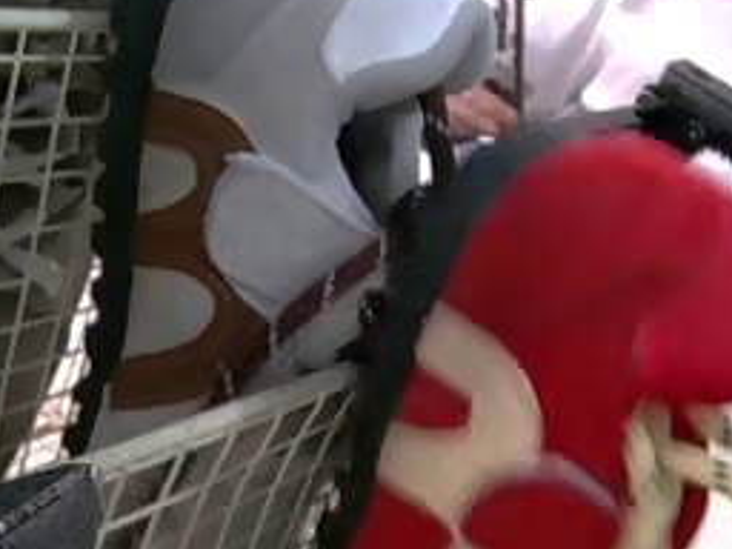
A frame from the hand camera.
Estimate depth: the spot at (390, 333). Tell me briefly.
The distance from the camera to the spot at (390, 333) is 19.8 centimetres.

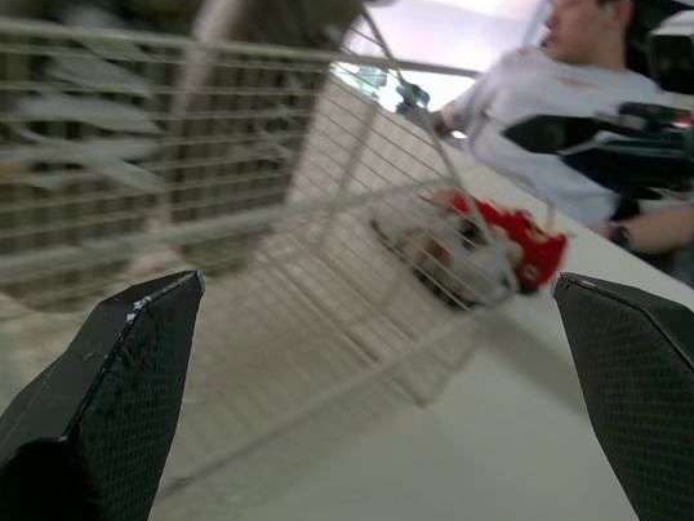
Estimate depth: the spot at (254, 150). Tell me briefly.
The distance from the camera to the spot at (254, 150) is 28.0 centimetres.

